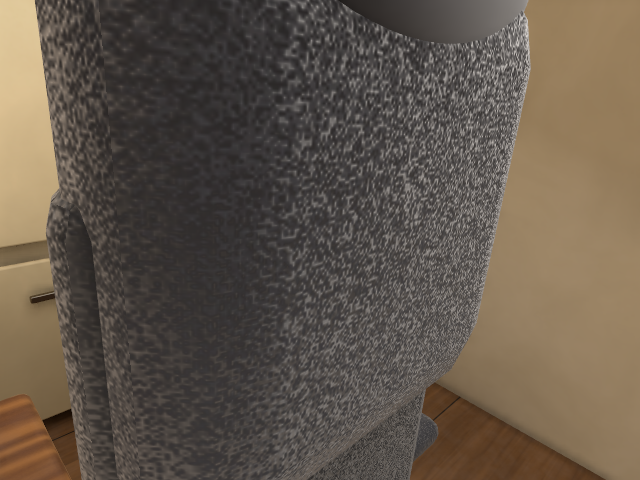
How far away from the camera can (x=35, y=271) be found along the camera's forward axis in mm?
1386

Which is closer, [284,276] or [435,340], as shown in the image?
[284,276]

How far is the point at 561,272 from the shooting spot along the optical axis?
1522 mm

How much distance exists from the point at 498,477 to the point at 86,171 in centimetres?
171.7

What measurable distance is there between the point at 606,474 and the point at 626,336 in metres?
0.532

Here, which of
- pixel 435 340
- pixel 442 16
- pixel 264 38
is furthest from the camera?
pixel 435 340

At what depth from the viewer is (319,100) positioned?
0.260 meters

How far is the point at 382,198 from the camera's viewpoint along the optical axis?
0.333 m

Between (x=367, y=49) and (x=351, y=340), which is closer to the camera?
(x=367, y=49)

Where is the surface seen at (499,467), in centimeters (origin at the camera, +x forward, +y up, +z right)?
(156.2, -81.9, 64.6)

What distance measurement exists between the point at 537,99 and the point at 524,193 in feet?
1.057

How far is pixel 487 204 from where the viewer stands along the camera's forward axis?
1.553ft

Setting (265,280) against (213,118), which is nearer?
(213,118)

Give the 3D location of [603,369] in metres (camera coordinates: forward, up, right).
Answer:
(1.483, -0.443, 0.969)

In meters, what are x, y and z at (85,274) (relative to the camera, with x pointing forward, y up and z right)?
(0.274, -0.022, -0.148)

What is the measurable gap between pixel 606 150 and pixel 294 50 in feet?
4.781

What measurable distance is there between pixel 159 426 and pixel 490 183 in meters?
0.385

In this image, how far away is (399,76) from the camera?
0.306m

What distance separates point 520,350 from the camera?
5.515ft

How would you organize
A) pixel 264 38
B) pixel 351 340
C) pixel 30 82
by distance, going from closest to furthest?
pixel 264 38 < pixel 351 340 < pixel 30 82

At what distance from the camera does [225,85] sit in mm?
227

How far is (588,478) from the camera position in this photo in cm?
154.3

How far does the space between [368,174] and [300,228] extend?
0.070m
